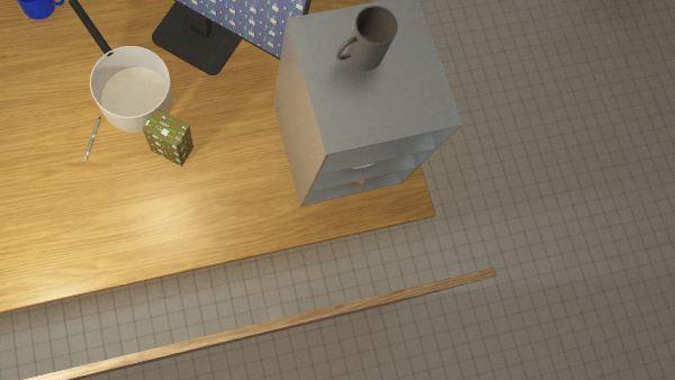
**Which is at less depth: the pot near x=127, y=81 or the mug near x=374, y=30? Use a full sentence.**
Looking at the pot near x=127, y=81 and the mug near x=374, y=30, the camera sits closer to the mug.

**which one is more distant point x=269, y=288 or point x=223, y=79
Use a full sentence.**
Of point x=269, y=288 and point x=223, y=79, the one sitting further away is point x=269, y=288.

**Estimate, in the real 3D scene, the distance from point x=269, y=288 to the pot near x=127, y=81. Use a full sentence.**
The distance separating point x=269, y=288 and the pot near x=127, y=81 is roughly 0.96 metres.

**Find which of point x=52, y=267 and point x=245, y=374 lies farther from the camera. Use a full sentence.**
In this photo, of point x=52, y=267 and point x=245, y=374, the more distant one is point x=245, y=374.

**From this vantage point, how far off is the box near x=169, y=137? Tell me briefly.**
The depth of the box near x=169, y=137 is 1.42 metres.

**In this picture, how far from the camera is point x=6, y=101? Use a full sentence.**
From where the picture was taken, point x=6, y=101 is about 1.54 metres away.

**Does point x=331, y=196 fall at a range of less than 3 metres from the camera?**
Yes

